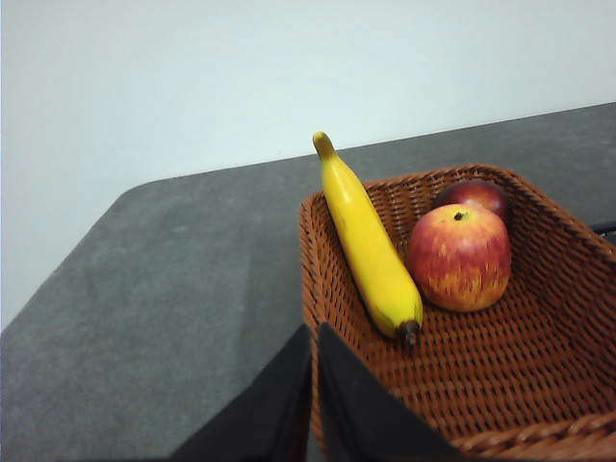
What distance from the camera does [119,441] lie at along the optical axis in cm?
27.7

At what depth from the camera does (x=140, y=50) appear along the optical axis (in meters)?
0.64

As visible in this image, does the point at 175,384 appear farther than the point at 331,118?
No

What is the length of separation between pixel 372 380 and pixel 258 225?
443 mm

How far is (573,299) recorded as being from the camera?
284 millimetres

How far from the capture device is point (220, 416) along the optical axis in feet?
0.25

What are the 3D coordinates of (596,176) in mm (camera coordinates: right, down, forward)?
(315, -62, 493)

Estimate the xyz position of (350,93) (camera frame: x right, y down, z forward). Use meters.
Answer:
(0.056, -0.216, 0.685)

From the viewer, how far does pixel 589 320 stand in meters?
0.27

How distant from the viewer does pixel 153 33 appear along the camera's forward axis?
0.63m

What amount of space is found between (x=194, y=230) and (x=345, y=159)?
26.7 centimetres

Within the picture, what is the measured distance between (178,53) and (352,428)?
673 millimetres

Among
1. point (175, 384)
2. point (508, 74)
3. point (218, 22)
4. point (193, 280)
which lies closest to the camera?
point (175, 384)

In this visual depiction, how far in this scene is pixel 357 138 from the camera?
28.30 inches

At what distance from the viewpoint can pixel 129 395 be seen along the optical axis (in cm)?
31.1

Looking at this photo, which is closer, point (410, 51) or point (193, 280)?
point (193, 280)

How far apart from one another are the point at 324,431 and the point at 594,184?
486mm

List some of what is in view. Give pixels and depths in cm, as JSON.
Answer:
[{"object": "red apple", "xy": [461, 255], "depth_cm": 28.6}, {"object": "darker fruit", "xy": [476, 195], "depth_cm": 34.0}, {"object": "banana", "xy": [370, 241], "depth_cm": 33.5}]
